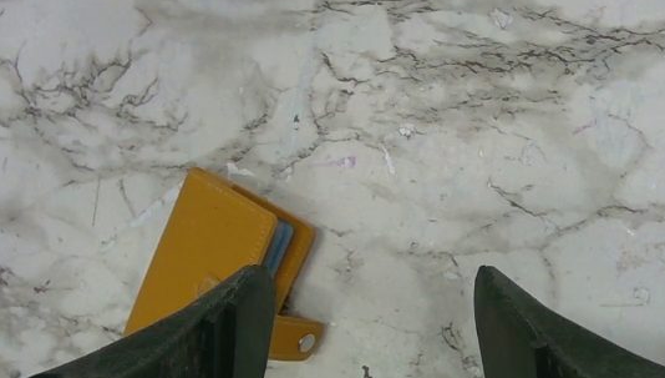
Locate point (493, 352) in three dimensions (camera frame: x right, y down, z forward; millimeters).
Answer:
(36, 36, 116)

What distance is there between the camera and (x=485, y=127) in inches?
9.84

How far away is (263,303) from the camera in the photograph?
0.14 metres

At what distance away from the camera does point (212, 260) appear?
27.7 centimetres

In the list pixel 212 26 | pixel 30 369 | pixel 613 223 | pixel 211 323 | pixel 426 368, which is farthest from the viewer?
pixel 30 369

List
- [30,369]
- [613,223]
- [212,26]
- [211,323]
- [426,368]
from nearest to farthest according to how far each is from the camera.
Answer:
1. [211,323]
2. [613,223]
3. [426,368]
4. [212,26]
5. [30,369]

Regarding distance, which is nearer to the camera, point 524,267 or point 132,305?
point 524,267

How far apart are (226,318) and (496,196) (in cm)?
16.8

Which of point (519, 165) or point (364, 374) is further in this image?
point (364, 374)

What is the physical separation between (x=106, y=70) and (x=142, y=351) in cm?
29.7

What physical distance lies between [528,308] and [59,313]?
32.3 centimetres

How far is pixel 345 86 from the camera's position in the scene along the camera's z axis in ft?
0.93

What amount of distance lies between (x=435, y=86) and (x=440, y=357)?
0.13 metres

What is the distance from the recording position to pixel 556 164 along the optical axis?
23.5cm

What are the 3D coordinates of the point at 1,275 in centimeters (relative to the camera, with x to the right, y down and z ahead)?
(-21.3, 5.6, 36.9)

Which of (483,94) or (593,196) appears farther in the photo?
(483,94)

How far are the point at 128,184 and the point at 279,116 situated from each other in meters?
0.11

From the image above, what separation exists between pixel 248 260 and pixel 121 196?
0.12m

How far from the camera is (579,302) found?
22.5cm

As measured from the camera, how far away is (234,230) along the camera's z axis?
0.887 feet

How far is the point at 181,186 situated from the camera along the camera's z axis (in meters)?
0.32

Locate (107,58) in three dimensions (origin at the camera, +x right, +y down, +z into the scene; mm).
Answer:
(-137, -80, 350)

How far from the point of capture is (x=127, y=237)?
1.084ft
